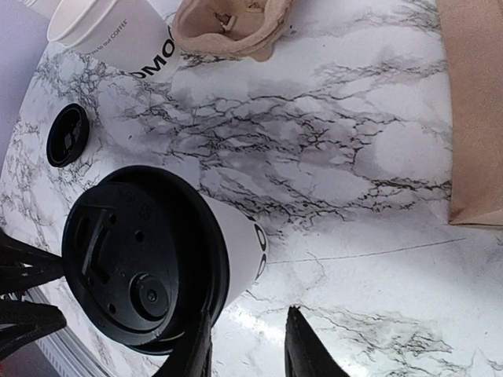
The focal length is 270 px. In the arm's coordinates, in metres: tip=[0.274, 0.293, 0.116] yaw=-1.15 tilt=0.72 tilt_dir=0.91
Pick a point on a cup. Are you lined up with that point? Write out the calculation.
Cup: pixel (158, 253)
Where the gripper would land if lowered straight down: (301, 278)
Gap right in the image: about -0.029 m
Gap up in the image: about 0.027 m
Image right, in the arm's axes = (cos(yaw), sin(yaw)) = (cos(-1.15), sin(-1.15)) = (0.408, -0.913)
Image up, in the arm's axes = (-sin(yaw), cos(yaw)) = (0.913, 0.408)
Move = gap right * image right + gap up * image up = -0.029 * (0.408, -0.913) + 0.027 * (0.913, 0.408) = (0.013, 0.037) m
New position = tip + move = (0.274, 0.293) + (0.013, 0.037) = (0.287, 0.330) m
Distance to move = sqrt(0.013^2 + 0.037^2) = 0.039 m
Lined up (within 0.02 m)? 0.039 >= 0.02, so no
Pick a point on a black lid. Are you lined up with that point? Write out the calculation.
Black lid: pixel (68, 133)
Where the gripper would land if lowered straight down: (301, 278)
Gap right in the image: about -0.307 m
Gap up in the image: about 0.164 m
Image right, in the arm's axes = (cos(yaw), sin(yaw)) = (cos(-1.15), sin(-1.15)) = (0.408, -0.913)
Image up, in the arm's axes = (-sin(yaw), cos(yaw)) = (0.913, 0.408)
Move = gap right * image right + gap up * image up = -0.307 * (0.408, -0.913) + 0.164 * (0.913, 0.408) = (0.024, 0.347) m
New position = tip + move = (0.274, 0.293) + (0.024, 0.347) = (0.298, 0.640) m
Distance to move = sqrt(0.024^2 + 0.347^2) = 0.348 m
Lined up (within 0.02 m)? 0.348 >= 0.02, so no
